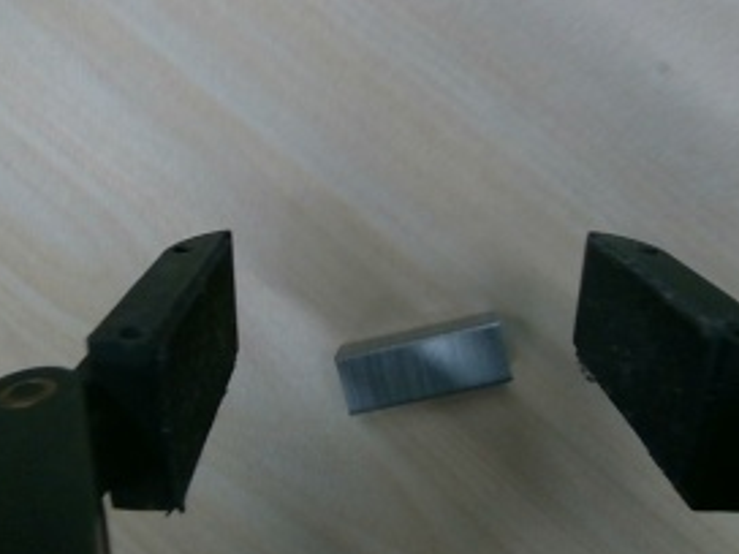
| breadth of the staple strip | 14 millimetres |
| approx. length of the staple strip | 35 millimetres |
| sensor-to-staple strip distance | 119 millimetres |
